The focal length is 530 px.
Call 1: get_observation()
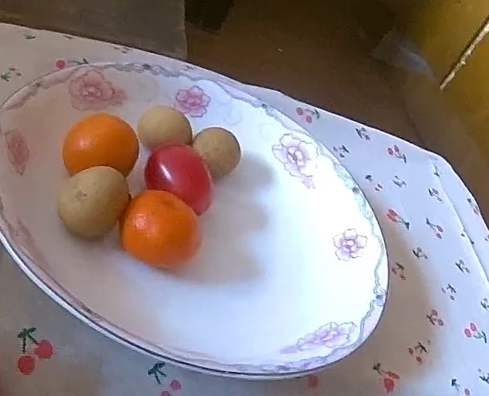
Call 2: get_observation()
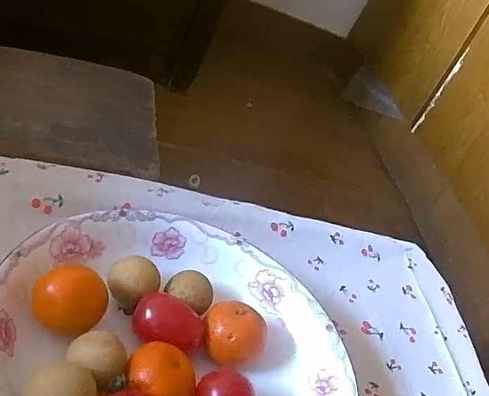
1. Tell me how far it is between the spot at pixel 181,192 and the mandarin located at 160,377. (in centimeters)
16.6
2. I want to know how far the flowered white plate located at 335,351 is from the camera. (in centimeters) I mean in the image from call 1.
18.9
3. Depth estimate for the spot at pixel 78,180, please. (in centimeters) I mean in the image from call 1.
19.9
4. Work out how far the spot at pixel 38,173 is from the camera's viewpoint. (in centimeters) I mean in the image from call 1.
21.4
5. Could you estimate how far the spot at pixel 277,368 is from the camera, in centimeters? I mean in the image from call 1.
17.3
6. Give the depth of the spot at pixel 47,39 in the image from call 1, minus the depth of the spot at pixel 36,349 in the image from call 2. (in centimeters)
9.9
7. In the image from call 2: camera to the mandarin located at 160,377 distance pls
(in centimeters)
21.3
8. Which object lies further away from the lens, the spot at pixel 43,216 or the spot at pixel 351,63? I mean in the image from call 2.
spot at pixel 351,63
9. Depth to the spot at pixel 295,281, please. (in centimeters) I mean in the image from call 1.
24.4
